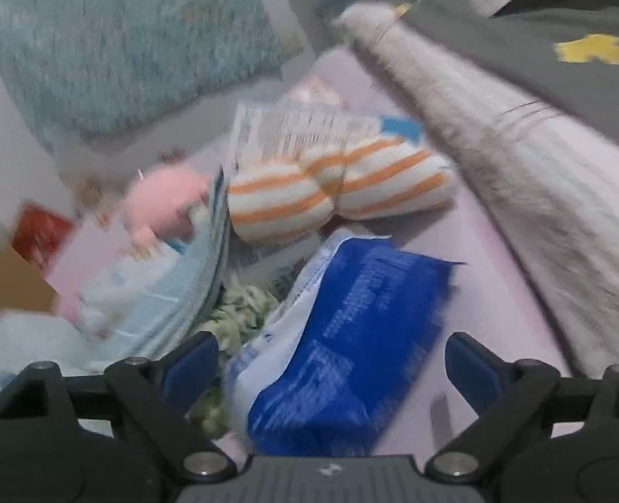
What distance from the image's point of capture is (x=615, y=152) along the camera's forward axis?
165 mm

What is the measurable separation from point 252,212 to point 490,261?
127 mm

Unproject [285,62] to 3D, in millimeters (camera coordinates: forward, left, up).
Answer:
(1724, 112, 820)

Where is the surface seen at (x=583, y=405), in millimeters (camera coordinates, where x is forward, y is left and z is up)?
(74, -59, -34)

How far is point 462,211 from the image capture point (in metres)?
0.235

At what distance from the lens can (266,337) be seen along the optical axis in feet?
0.606

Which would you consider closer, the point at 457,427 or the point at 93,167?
the point at 457,427

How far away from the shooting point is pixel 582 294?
156 millimetres

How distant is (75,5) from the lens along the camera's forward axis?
139.9cm

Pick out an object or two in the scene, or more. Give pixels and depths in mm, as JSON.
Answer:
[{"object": "blue packet", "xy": [348, 348], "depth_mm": 158}, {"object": "orange-striped plush", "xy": [325, 188], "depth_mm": 223}, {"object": "rolled white quilt", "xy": [581, 211], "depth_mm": 163}]

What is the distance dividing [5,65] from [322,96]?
1.966 metres

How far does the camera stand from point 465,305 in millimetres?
197

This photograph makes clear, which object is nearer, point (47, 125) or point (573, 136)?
point (573, 136)

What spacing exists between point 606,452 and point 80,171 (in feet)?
7.169

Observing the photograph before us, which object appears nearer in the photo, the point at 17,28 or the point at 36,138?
the point at 17,28

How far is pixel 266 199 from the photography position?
22.1 cm

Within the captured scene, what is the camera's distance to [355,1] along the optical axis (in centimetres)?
138.7

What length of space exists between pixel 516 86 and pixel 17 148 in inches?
80.29
